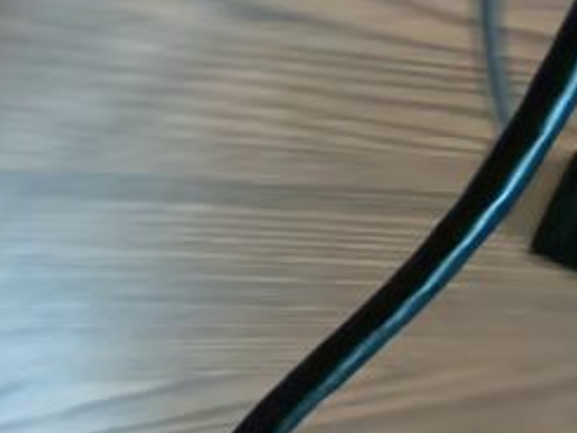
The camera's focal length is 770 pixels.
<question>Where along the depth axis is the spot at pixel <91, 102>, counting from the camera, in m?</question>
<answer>about 0.25 meters</answer>
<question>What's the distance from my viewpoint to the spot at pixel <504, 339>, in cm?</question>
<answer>about 38 centimeters</answer>
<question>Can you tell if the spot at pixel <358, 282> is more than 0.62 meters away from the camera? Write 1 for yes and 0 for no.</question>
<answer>0</answer>
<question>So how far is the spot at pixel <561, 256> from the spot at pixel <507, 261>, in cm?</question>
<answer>about 2 centimeters</answer>
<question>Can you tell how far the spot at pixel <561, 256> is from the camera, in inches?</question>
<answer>about 14 inches</answer>
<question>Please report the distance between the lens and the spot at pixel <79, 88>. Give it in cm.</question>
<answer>about 24 centimeters</answer>
